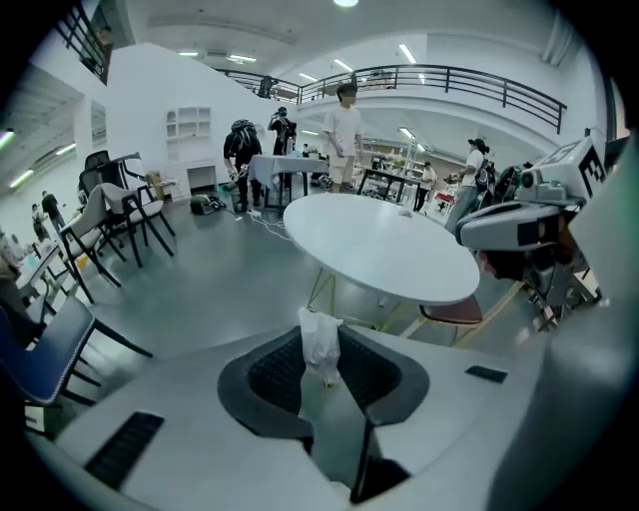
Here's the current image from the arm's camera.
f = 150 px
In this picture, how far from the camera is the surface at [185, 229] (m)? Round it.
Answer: Estimated at 1.54 m.
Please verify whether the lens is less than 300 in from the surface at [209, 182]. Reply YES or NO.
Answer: YES
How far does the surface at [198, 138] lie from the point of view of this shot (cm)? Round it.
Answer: 233 cm, roughly.
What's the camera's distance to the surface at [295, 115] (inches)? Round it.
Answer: Its depth is about 198 in.
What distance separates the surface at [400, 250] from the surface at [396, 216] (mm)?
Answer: I get 225 mm.
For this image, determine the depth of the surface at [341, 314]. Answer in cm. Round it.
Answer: 92 cm or so.
